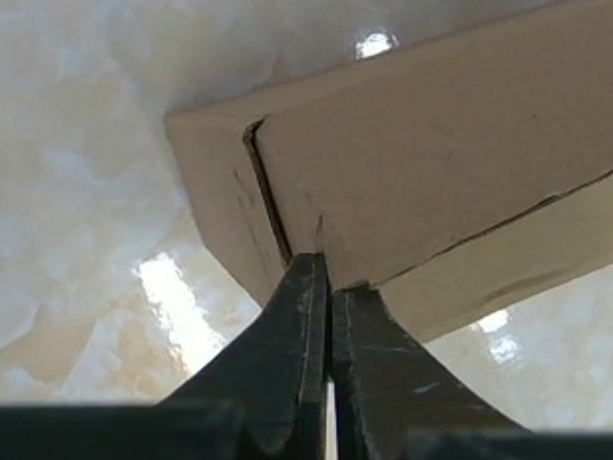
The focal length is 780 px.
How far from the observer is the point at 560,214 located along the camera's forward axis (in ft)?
0.53

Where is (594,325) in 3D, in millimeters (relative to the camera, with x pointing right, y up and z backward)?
(150, -49, -405)

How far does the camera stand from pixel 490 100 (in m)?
0.18

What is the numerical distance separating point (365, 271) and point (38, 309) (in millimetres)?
226

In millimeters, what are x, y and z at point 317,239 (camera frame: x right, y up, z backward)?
(2, -2, -157)

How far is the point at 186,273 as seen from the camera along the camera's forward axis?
346 millimetres

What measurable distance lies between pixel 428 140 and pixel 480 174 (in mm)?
15

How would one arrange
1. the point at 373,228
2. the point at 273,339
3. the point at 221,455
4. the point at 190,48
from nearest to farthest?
the point at 221,455
the point at 273,339
the point at 373,228
the point at 190,48

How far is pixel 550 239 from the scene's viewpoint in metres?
0.16

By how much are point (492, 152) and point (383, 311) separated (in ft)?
0.23

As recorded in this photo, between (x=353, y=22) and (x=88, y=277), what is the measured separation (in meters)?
0.16

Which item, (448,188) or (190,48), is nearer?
(448,188)

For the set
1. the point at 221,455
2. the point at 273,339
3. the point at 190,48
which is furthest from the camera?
the point at 190,48

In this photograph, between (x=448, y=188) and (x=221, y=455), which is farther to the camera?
(x=448, y=188)

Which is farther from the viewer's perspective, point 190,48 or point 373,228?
point 190,48

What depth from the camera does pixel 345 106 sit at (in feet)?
0.59

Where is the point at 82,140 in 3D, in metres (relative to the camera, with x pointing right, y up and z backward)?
(-0.094, 0.038, -0.328)

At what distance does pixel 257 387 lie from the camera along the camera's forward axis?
0.09 meters

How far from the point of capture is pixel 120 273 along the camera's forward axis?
1.112 feet

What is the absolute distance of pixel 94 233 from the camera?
33.4cm

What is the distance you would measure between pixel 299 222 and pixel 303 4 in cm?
20.3

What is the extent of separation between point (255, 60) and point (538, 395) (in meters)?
0.22

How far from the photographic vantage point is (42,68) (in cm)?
32.0
